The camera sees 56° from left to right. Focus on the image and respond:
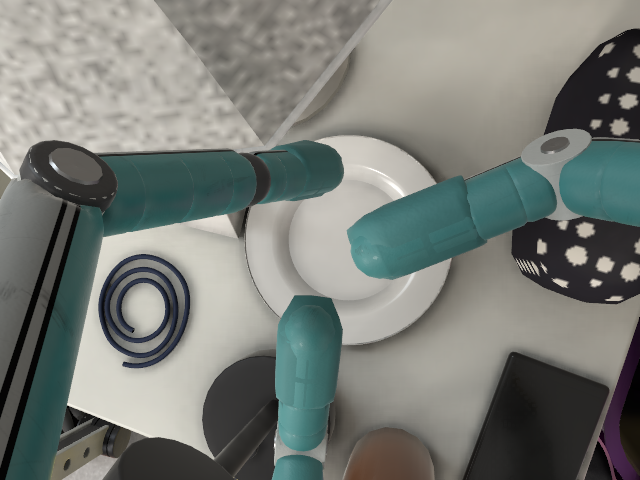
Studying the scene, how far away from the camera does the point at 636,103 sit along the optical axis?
0.29 m

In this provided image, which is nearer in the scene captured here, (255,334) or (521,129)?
(521,129)

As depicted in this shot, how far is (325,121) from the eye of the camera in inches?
17.51

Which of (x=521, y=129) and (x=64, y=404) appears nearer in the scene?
(x=64, y=404)

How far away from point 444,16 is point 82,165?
0.39 metres

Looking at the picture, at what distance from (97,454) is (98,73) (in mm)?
894

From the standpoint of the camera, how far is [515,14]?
1.386 ft

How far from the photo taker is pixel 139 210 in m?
0.10

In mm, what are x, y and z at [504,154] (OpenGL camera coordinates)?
(131, 61, -424)

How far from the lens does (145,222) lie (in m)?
0.11

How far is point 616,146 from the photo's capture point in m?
0.10

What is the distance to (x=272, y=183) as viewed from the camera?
0.468 ft

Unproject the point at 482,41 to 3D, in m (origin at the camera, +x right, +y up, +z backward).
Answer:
(0.116, 0.141, -0.426)

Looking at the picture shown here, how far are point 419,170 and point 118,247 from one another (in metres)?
0.24

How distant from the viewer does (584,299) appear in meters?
0.32

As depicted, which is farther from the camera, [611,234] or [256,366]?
[256,366]

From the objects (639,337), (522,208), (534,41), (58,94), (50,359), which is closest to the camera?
(50,359)

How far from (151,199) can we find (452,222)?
0.06m

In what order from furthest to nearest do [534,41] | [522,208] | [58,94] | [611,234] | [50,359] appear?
[534,41] > [611,234] > [58,94] > [522,208] > [50,359]

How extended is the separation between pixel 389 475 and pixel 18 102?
27.5 centimetres

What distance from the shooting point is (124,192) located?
0.331ft

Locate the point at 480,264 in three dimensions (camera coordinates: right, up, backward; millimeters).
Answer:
(114, -17, -426)
